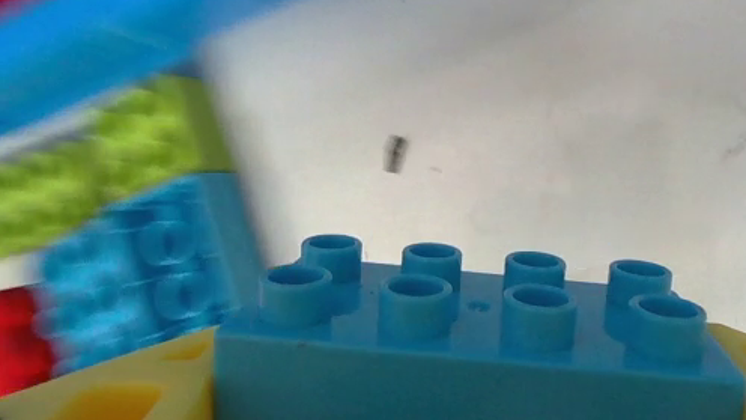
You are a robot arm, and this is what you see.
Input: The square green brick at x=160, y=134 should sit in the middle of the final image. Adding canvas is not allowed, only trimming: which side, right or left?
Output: right
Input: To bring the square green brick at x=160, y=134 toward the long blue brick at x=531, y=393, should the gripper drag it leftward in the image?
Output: no
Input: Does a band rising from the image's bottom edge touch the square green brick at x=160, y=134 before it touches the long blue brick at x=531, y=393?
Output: no
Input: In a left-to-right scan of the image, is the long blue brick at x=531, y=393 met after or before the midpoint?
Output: after
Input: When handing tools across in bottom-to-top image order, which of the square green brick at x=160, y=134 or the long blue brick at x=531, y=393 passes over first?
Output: the long blue brick
